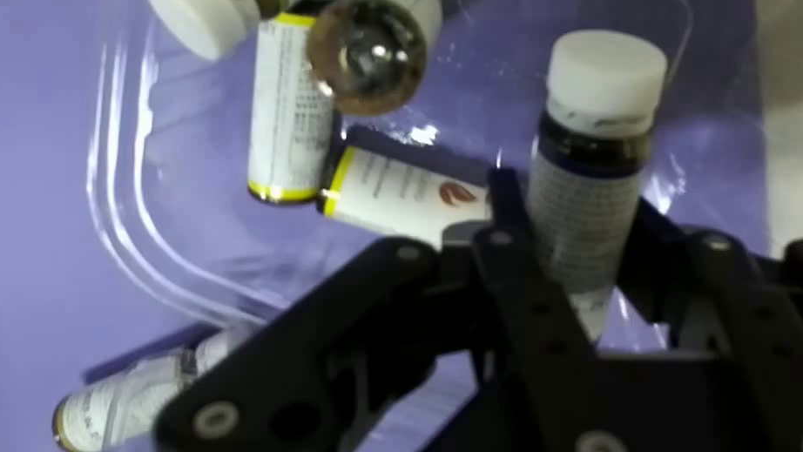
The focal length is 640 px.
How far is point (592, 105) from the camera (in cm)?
12.2
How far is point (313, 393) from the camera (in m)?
0.086
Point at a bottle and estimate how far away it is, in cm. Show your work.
Position in the image: (605, 78)
Edge pixels: (530, 170), (640, 193)
Size in the image = √((640 − 530)² + (193 − 170)²) = 112 px
Physical size ≈ 2.3 cm
Distance from the camera = focal length × physical size / size in the image = 640 × 2.3 / 112 = 13.1 cm
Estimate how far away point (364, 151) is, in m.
0.204
